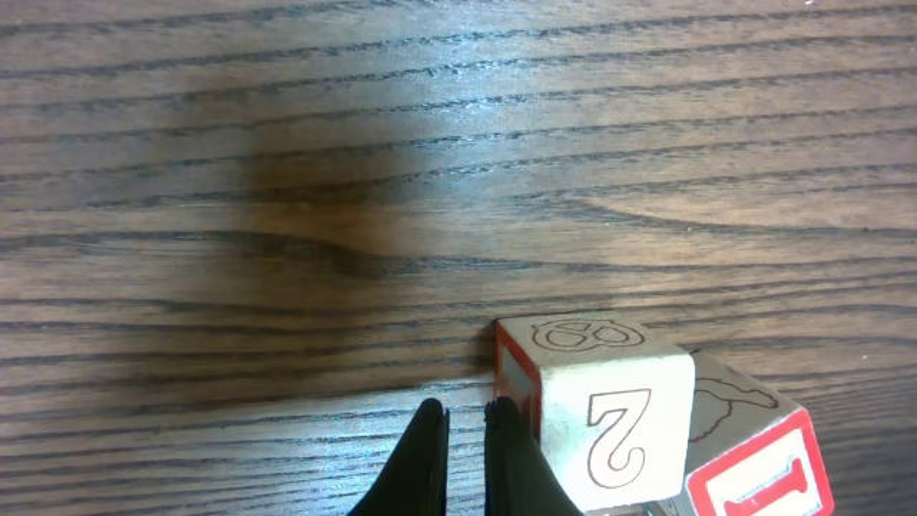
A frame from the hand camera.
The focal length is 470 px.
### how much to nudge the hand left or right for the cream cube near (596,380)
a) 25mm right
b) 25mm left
a)

